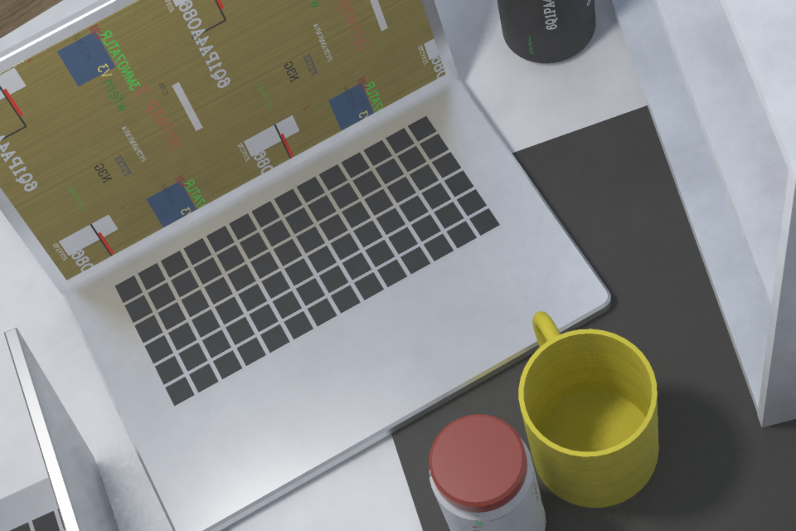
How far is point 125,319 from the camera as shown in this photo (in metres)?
1.077

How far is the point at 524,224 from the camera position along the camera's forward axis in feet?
3.475

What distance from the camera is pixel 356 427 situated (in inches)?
39.70

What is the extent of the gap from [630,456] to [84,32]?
17.24 inches

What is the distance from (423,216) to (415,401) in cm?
14.3

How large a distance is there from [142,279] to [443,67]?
273 mm

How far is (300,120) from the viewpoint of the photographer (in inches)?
42.81

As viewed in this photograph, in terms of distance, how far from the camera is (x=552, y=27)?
109.0 cm

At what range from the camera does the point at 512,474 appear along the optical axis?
33.67 inches

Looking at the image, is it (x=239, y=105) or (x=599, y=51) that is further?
(x=599, y=51)

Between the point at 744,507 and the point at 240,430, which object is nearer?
the point at 744,507

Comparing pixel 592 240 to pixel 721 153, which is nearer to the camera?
pixel 721 153

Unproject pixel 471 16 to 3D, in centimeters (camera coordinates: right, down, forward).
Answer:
(5.8, -19.6, 116.9)

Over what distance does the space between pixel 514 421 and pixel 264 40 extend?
312 millimetres

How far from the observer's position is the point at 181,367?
1052 millimetres

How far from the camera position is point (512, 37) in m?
1.121

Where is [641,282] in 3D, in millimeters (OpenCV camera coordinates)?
(170, 12, 1036)
